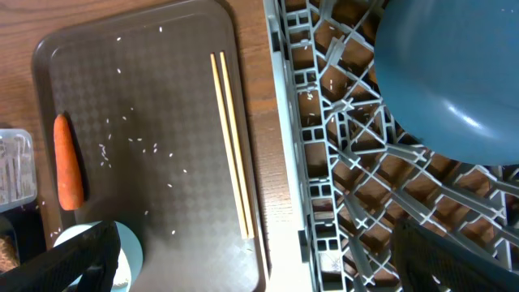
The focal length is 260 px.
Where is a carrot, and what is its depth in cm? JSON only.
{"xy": [70, 195], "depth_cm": 36.3}
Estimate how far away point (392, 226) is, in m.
0.313
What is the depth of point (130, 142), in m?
0.366
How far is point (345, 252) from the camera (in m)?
0.324
